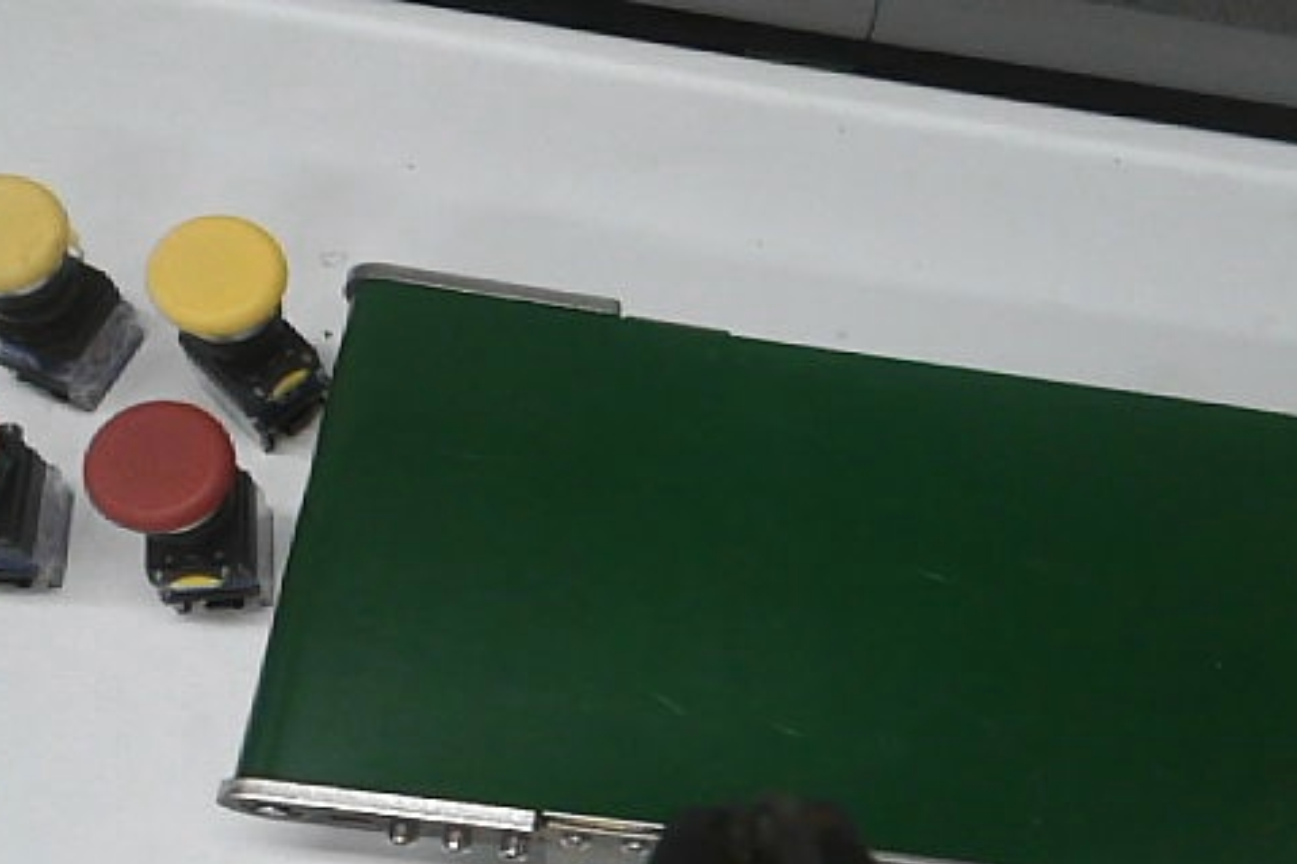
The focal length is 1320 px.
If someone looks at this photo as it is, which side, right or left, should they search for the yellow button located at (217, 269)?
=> left
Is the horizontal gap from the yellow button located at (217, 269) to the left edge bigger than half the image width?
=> no
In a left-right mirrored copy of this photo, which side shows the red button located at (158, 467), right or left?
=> right
